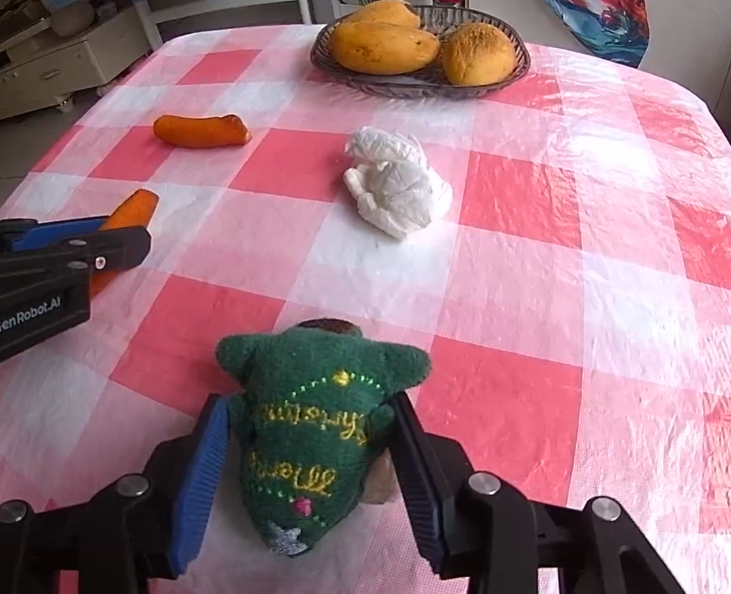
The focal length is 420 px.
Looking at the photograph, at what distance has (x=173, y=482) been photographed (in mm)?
74

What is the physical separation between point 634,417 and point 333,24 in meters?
0.32

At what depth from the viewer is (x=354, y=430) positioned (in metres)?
0.10

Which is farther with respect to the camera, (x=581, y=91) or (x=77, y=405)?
(x=581, y=91)

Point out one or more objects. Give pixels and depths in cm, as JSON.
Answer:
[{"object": "small green knitted toy", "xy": [308, 446], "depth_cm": 10.0}]

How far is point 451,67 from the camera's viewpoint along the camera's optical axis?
0.734 feet

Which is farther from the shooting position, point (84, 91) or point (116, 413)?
point (84, 91)

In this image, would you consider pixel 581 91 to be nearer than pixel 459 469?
No

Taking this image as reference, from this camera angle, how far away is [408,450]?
3.70 inches

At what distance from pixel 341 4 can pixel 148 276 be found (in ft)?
3.60

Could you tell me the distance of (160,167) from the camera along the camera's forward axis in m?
0.21

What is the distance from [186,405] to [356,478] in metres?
0.07

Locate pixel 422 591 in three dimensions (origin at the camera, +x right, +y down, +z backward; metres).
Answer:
(0.019, 0.082, -0.097)

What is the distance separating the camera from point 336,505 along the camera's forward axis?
0.10 metres

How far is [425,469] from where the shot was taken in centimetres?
8.5

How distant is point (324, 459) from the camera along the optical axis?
0.327 feet

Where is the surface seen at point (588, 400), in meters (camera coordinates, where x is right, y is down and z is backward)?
(0.077, 0.034, -0.126)

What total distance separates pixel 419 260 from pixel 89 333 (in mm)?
143
